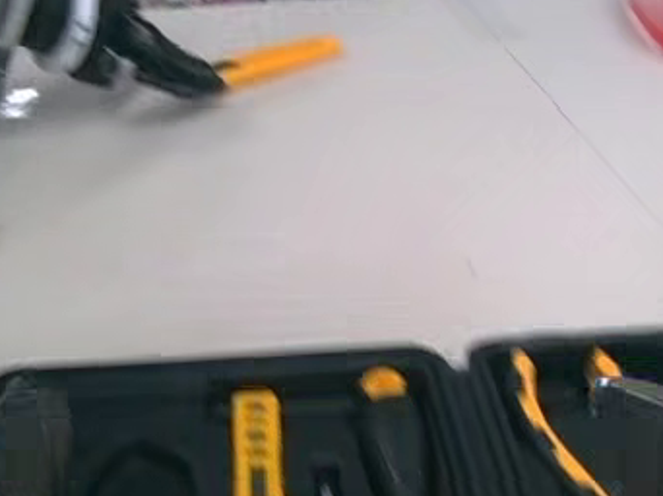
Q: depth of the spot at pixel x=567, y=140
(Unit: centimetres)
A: 51 centimetres
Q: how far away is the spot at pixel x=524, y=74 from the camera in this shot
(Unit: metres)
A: 0.59 metres
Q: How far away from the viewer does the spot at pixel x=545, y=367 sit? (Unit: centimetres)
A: 31 centimetres
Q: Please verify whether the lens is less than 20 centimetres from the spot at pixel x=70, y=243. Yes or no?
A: No
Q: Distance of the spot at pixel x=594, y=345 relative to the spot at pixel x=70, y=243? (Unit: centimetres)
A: 27 centimetres
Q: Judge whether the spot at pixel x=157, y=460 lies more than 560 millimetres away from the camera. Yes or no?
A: No
